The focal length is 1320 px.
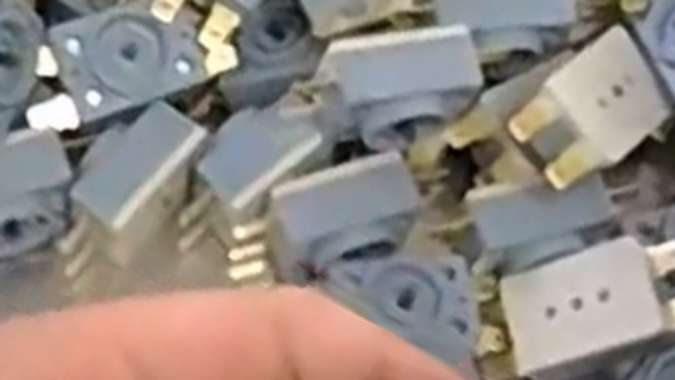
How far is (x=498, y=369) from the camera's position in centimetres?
35.1

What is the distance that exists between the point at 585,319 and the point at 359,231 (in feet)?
0.200

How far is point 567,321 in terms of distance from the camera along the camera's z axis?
0.340 meters

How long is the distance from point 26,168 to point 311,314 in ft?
0.514

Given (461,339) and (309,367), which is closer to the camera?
(309,367)

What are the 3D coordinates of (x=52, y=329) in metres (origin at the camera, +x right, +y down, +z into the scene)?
(-0.042, 0.021, 0.193)

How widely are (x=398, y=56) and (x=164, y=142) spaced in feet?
0.212

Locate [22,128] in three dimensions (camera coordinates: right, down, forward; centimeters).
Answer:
(-8.2, -1.6, 34.0)

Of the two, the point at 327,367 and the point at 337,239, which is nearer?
the point at 327,367

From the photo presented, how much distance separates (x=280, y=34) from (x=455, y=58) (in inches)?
2.11

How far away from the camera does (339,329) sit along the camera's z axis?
199 millimetres

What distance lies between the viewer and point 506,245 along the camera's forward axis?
34.8 centimetres

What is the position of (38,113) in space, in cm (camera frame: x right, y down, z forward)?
(-7.9, -2.0, 34.6)

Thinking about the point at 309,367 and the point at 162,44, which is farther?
the point at 162,44

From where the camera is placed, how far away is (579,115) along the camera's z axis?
33.6 cm

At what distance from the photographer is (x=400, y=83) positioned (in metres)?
0.332

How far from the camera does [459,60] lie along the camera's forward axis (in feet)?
1.110

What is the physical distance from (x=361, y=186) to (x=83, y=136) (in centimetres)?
7.4

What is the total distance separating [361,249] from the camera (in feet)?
1.122

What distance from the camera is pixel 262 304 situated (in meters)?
0.203

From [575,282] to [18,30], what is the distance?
155 millimetres
